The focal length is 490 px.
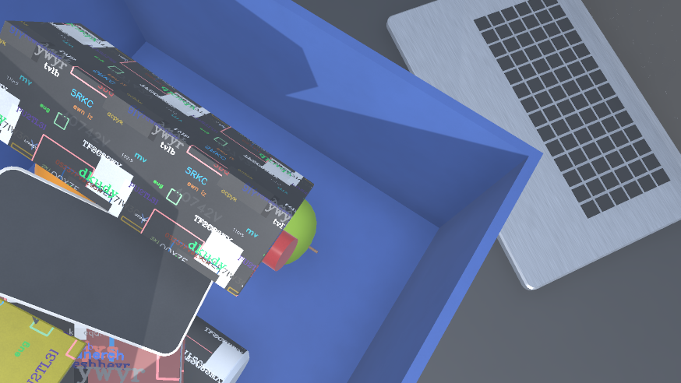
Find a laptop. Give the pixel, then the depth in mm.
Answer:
(572,108), 562 mm

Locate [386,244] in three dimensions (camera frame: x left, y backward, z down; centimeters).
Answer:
(-4.8, -51.2, 5.5)

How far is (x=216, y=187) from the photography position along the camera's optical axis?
0.287 meters

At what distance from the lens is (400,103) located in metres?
0.352

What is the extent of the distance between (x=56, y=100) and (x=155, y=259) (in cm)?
11.3

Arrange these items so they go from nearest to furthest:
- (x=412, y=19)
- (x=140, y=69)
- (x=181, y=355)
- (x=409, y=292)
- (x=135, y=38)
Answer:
(x=140, y=69) < (x=181, y=355) < (x=409, y=292) < (x=135, y=38) < (x=412, y=19)

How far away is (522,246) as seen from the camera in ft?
1.683

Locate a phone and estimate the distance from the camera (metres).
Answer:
(89,265), 0.308 metres

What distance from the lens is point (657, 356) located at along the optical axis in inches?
19.79

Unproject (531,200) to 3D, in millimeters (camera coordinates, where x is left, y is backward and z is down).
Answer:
(-204, -528, 10)

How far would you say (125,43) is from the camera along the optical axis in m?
0.530

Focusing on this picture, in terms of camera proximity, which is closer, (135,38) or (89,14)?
(89,14)

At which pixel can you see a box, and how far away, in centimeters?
(141,149), 28.7 centimeters

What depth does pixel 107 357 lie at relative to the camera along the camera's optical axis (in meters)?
0.349

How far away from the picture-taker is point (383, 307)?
0.494m

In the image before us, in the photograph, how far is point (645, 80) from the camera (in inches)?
21.92

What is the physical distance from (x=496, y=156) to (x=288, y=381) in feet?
0.947

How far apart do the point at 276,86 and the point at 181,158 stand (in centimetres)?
18.9

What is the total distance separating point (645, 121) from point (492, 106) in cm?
17.9

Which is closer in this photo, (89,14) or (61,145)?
(61,145)
